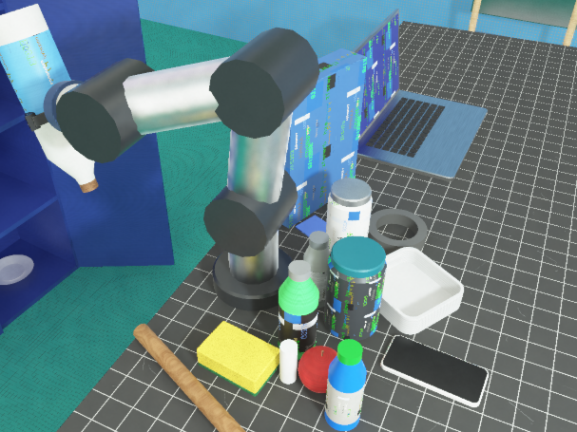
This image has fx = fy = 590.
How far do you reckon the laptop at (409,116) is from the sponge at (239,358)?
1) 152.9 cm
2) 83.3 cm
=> 2)
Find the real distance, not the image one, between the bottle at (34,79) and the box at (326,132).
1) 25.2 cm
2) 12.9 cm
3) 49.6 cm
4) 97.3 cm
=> 3)
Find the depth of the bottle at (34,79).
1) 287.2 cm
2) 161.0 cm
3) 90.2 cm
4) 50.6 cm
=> 3)
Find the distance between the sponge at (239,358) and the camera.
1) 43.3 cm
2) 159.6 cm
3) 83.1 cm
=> 3)
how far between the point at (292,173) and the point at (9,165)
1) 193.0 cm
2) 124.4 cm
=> 2)
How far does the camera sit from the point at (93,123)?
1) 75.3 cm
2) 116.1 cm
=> 1)
